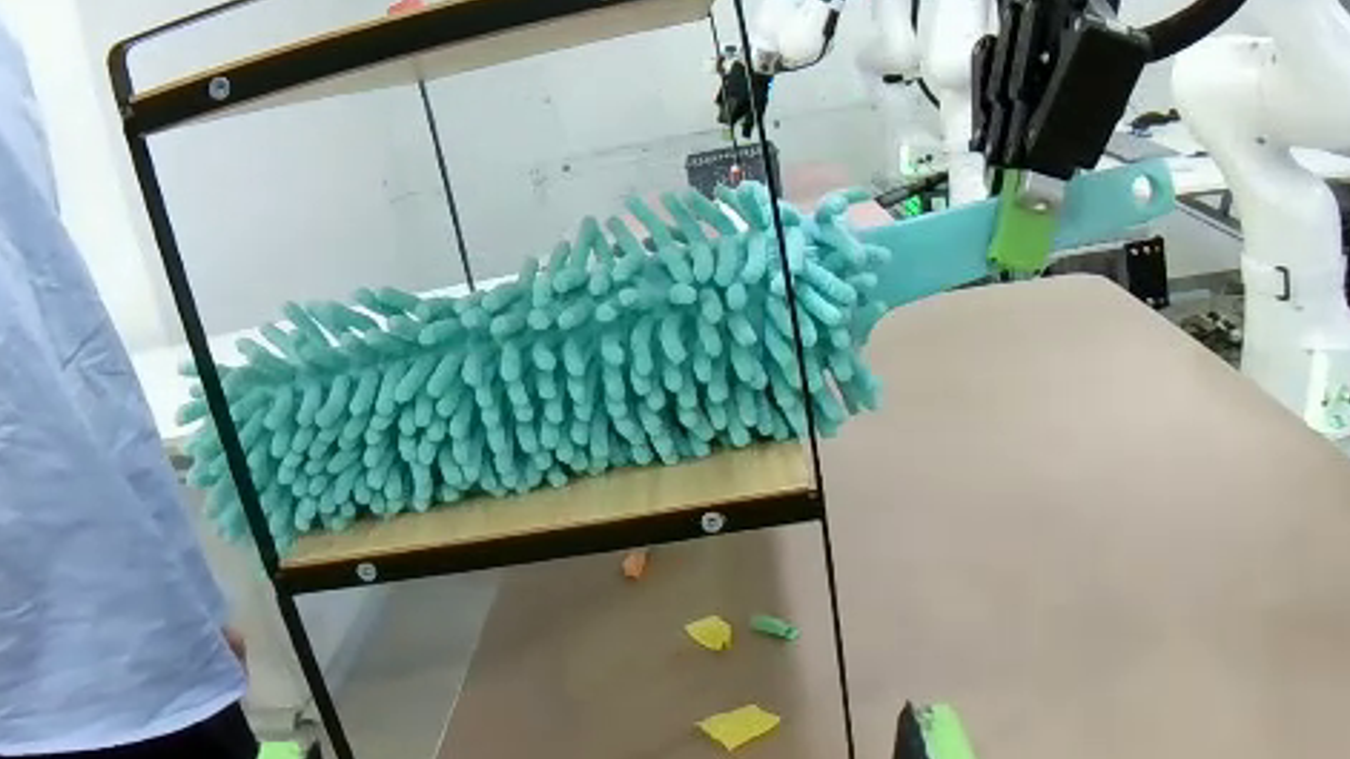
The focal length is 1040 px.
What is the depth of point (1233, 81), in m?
0.79
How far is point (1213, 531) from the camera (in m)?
0.52
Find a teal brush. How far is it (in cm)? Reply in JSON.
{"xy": [637, 347], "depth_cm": 37.8}
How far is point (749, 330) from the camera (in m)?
0.37
